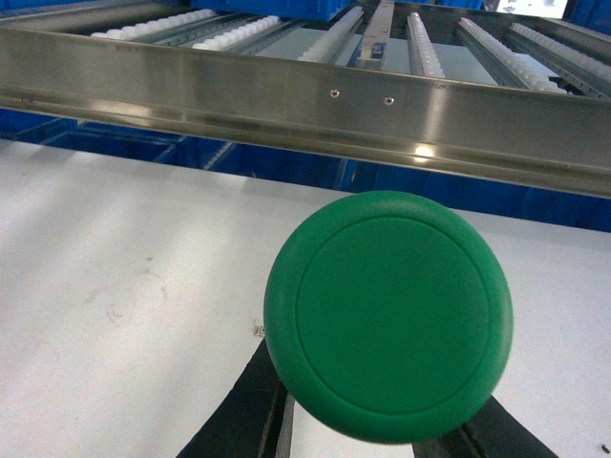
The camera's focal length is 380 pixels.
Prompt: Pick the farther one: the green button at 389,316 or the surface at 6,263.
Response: The surface at 6,263

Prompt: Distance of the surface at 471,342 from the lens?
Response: 6.1 centimeters

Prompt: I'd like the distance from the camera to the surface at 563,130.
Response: 37.3 centimeters

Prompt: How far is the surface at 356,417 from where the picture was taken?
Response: 6.1 centimeters

